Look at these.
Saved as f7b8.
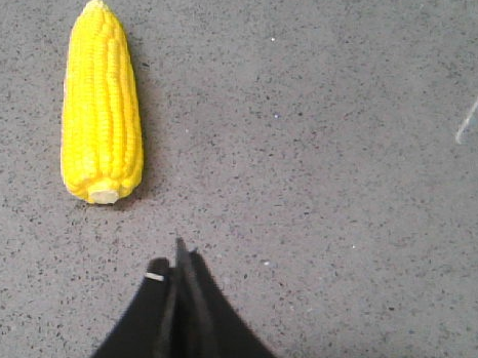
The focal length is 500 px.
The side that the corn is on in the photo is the left.
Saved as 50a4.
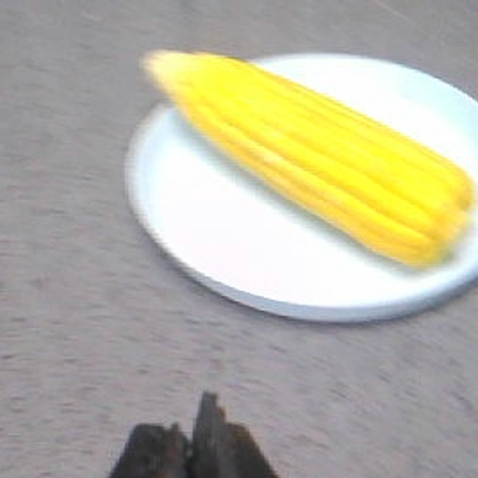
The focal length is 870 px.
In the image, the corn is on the right.
